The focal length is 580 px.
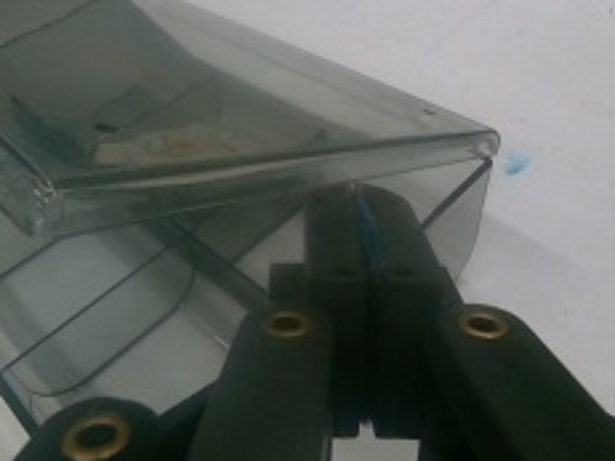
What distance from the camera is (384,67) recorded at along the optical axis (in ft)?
0.86

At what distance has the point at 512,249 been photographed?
18.6 centimetres

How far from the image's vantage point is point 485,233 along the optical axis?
0.19m

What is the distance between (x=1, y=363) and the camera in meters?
0.17

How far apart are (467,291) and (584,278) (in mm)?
36

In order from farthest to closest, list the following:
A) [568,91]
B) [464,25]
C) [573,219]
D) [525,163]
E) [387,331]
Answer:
[464,25]
[568,91]
[525,163]
[573,219]
[387,331]

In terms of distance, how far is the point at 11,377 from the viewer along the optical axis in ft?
0.56

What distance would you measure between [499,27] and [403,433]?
0.814 ft

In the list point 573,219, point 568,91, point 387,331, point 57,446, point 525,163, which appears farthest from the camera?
point 568,91

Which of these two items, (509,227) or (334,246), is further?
(509,227)

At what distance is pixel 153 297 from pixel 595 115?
18.1 cm

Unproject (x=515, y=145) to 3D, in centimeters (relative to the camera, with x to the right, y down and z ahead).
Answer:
(7.9, -3.3, 22.0)

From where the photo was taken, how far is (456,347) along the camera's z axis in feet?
0.23

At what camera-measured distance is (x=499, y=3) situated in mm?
294

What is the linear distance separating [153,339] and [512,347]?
129mm

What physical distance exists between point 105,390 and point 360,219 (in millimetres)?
105

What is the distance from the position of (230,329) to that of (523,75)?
0.17 metres

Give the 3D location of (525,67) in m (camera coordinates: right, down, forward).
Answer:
(0.096, -0.072, 0.253)

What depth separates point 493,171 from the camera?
0.21m

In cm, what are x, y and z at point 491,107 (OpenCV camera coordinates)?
(7.6, -5.1, 23.7)

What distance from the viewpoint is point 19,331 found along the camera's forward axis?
181 millimetres

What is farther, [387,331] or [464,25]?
[464,25]
